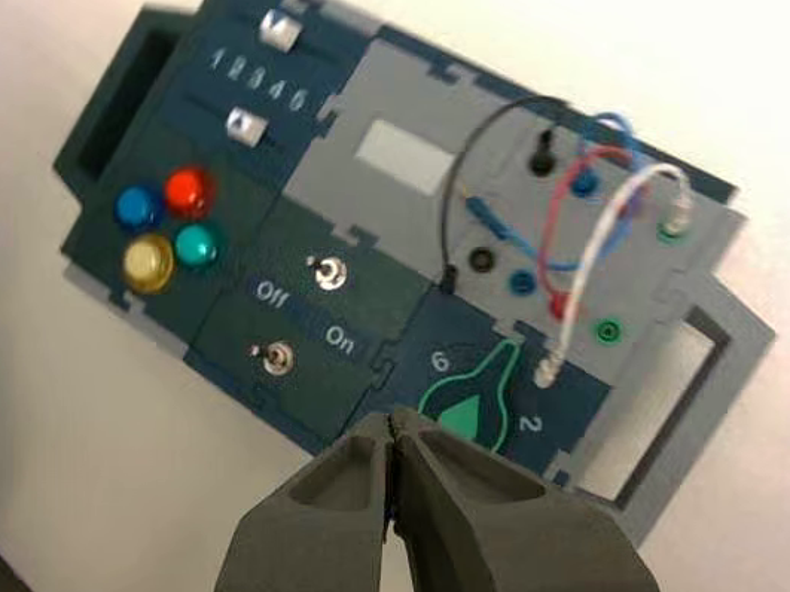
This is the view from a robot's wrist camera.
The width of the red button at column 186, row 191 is 2.8 cm.
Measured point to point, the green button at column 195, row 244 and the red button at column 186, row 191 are 3.2 cm apart.
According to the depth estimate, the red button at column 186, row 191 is 35.6 cm from the camera.
